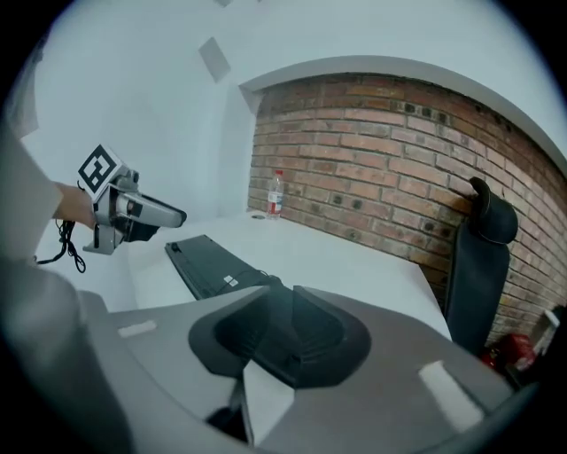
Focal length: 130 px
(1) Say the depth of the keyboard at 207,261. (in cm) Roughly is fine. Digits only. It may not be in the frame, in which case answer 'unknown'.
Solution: 26
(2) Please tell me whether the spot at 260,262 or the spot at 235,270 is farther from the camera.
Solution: spot at 260,262
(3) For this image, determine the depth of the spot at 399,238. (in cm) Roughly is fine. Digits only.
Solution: 41
